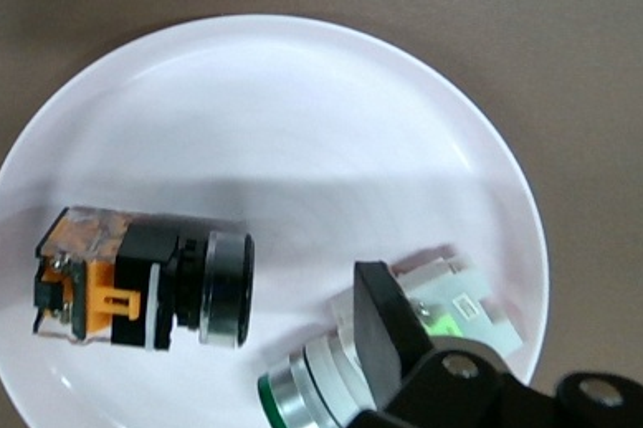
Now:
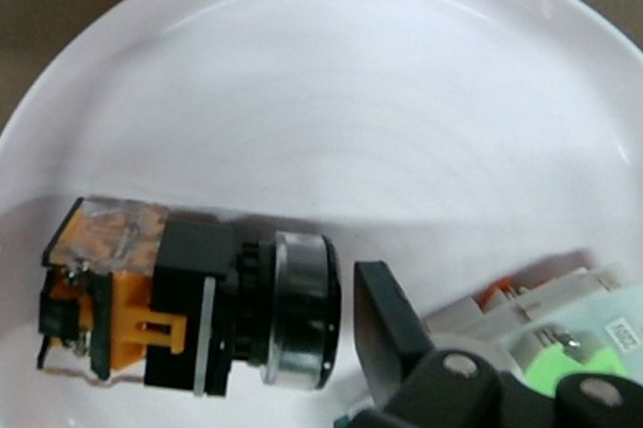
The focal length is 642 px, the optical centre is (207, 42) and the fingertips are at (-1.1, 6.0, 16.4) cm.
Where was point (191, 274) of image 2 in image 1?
[143, 261]
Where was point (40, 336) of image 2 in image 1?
[35, 309]
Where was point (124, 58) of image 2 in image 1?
[100, 101]
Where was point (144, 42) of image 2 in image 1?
[115, 89]
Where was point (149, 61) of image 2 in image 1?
[120, 102]
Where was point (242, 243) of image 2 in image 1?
[184, 239]
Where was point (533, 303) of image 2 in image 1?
[404, 283]
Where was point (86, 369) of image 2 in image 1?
[69, 332]
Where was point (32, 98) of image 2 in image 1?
[29, 131]
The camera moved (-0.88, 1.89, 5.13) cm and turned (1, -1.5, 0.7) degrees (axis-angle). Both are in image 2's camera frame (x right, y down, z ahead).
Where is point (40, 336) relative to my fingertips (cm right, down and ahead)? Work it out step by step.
Match in image 1: (35, 309)
Lens distortion: small, but the shift is too small to rely on once the turn is undone
Depth ≈ 16.7 cm
Right of the camera = (x − centre x) × depth ÷ focal length = (40 − 207) × 16.7 ÷ 642 = -4.3 cm
Down from the camera = (y − centre y) × depth ÷ focal length = (336 − 42) × 16.7 ÷ 642 = 7.6 cm
Offset = (right, down, depth) − fingertips = (-4.3, 7.6, 16.7) − (-1.1, 6.0, 16.4) = (-3.2, 1.6, 0.3) cm
Would closing now pinch that exact spot? maybe
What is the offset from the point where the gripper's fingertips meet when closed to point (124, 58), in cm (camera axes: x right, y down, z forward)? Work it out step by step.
Match in image 1: (100, 101)
Lens distortion: small
Without the rotation = (100, 101) rotated by (-1, 1.5, -0.7) degrees = (118, 113)
Shift in y = 113 − 58 = 55 px
Pixels from centre = 113 − 42 = 71 px
Depth = (focal length × move down − pixels from centre × move ahead) ÷ shift = (642 × 1.89 − 71 × 5.13) ÷ 55 = (1213.38 − 364.23) ÷ 55 = 849.15 ÷ 55 = 15.4 cm
Right of the camera = (x − centre x) × depth ÷ focal length = (124 − 207) × 15.4 ÷ 642 = -2.0 cm
Down from the camera = (y − centre y) × depth ÷ focal length = (58 − 42) × 15.4 ÷ 642 = 0.4 cm
Offset = (right, down, depth) − fingertips = (-2.0, 0.4, 15.4) − (-1.1, 6.0, 16.4) = (-0.9, -5.6, -1.0) cm
Would closing now pinch that exact spot? no
